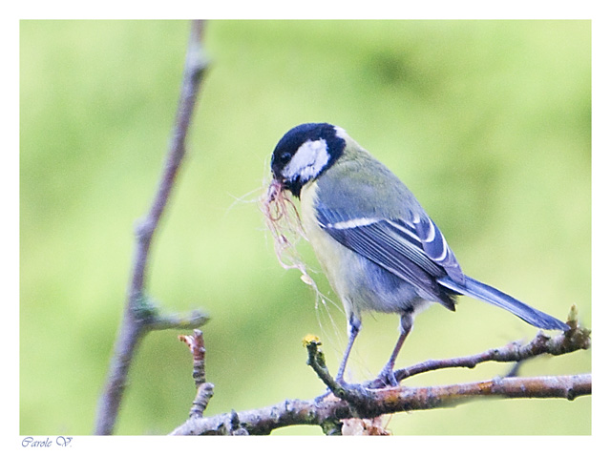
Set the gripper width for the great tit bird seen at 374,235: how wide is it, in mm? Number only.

49

